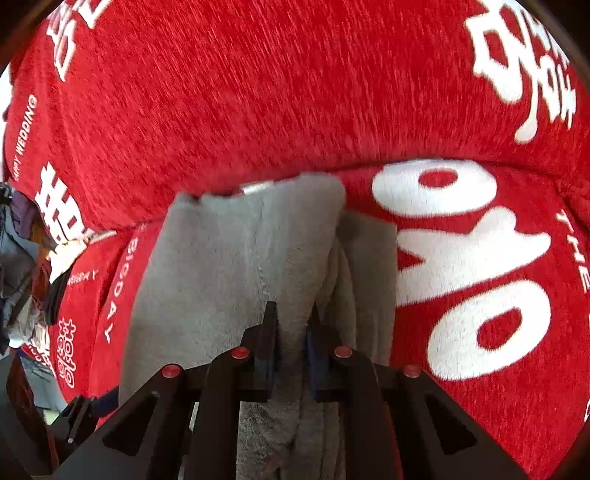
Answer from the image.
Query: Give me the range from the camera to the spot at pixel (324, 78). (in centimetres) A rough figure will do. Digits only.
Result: 12
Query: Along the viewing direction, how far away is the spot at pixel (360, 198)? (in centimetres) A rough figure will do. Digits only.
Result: 19
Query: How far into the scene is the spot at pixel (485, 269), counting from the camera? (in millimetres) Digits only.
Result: 124
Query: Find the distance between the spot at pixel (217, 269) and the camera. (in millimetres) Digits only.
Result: 172
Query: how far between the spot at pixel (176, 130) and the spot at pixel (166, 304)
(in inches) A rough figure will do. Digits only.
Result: 6
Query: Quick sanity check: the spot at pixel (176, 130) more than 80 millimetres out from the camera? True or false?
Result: true
